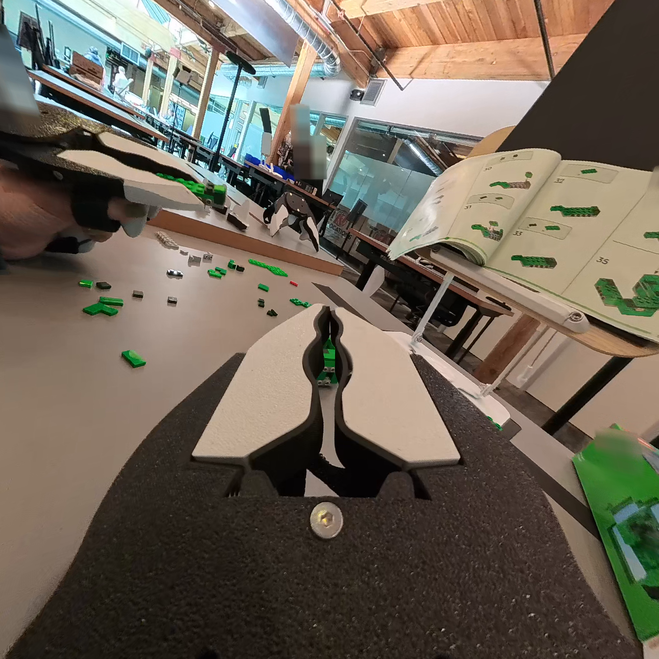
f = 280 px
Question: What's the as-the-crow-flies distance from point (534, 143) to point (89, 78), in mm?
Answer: It comes to 5181 millimetres.

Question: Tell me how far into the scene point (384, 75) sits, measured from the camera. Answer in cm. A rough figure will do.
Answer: Maybe 483 centimetres.

